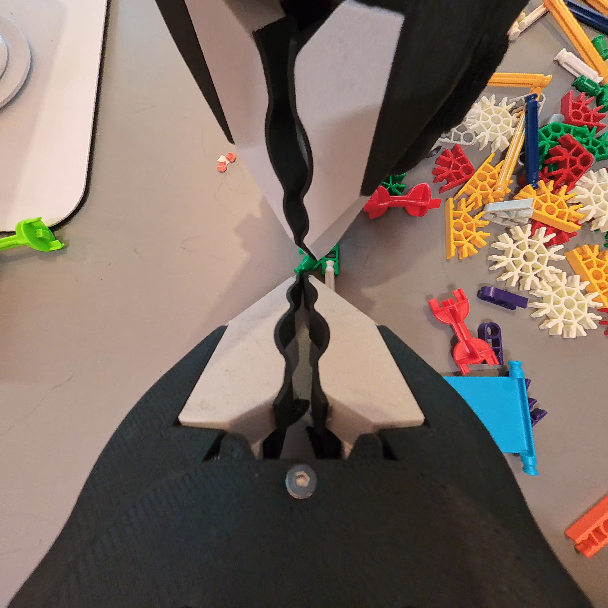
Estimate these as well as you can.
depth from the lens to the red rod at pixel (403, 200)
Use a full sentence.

The camera sees the red rod at pixel (403, 200) at a depth of 0.15 m.

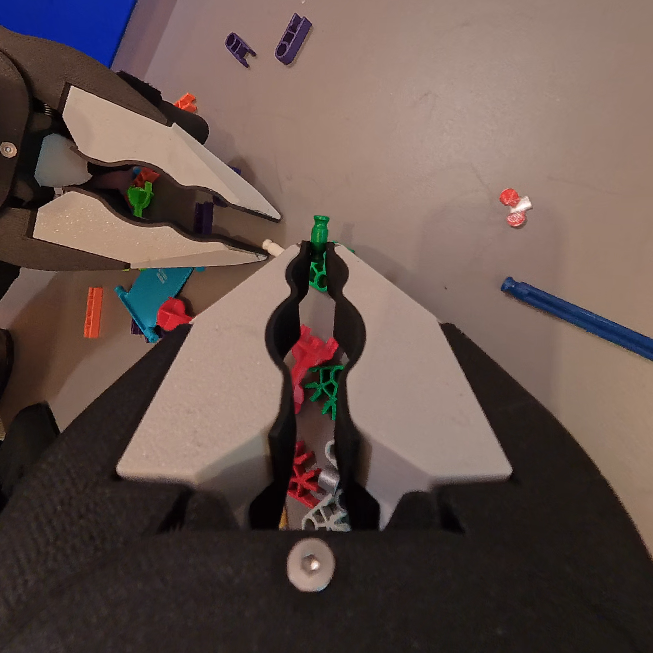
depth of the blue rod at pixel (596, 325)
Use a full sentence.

The camera sees the blue rod at pixel (596, 325) at a depth of 0.13 m.

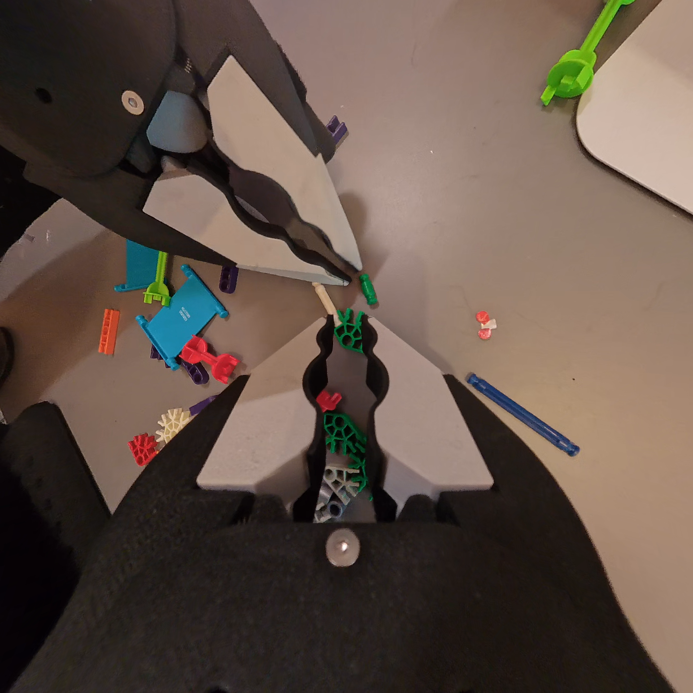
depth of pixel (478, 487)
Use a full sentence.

The camera sees pixel (478, 487) at a depth of 0.06 m.

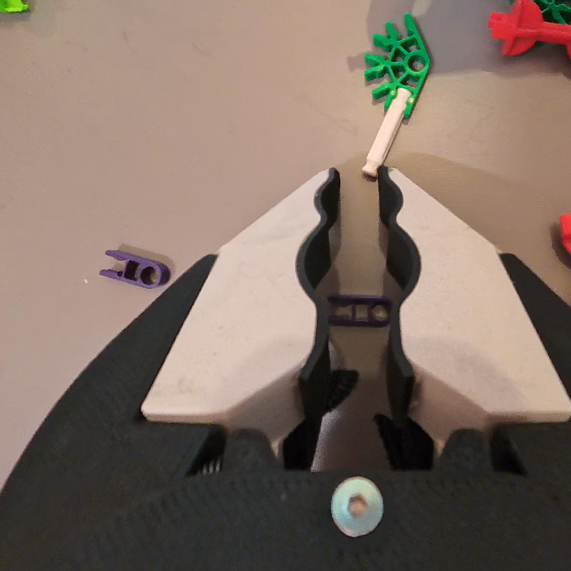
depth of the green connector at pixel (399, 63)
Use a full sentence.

The camera sees the green connector at pixel (399, 63) at a depth of 0.14 m.

